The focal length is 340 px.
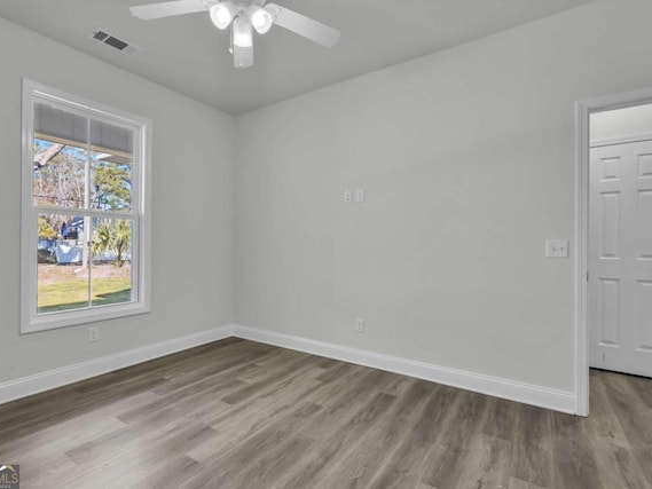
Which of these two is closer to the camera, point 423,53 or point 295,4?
point 295,4

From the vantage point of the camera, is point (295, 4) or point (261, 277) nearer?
point (295, 4)

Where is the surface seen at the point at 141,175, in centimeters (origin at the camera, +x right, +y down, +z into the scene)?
(-185, -69, 334)

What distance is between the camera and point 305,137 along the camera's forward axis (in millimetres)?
3726

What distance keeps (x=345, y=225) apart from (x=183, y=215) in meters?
1.80

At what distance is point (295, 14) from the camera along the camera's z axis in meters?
1.90

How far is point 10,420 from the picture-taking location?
2.15 m

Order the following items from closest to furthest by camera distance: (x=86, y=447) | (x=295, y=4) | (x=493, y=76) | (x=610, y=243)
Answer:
(x=86, y=447)
(x=295, y=4)
(x=493, y=76)
(x=610, y=243)

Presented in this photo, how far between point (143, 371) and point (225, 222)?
1.89 meters

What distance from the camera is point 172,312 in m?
3.61

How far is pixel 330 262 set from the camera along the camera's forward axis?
3.56m

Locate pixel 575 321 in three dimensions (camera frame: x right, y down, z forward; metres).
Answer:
(1.74, 0.53, 2.45)

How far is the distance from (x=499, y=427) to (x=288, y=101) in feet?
11.7

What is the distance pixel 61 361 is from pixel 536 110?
422cm

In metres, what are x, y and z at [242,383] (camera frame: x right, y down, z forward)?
(-0.71, 1.17, 2.85)

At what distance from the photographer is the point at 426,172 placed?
3.02 meters

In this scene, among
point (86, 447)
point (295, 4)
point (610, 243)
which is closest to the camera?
point (86, 447)

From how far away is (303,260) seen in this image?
12.3ft

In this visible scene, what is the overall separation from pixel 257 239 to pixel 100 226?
1.63 metres

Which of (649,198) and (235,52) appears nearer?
(235,52)

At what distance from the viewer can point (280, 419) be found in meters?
2.28

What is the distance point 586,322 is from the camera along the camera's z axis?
2.41 metres

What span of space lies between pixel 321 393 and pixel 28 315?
2342 mm
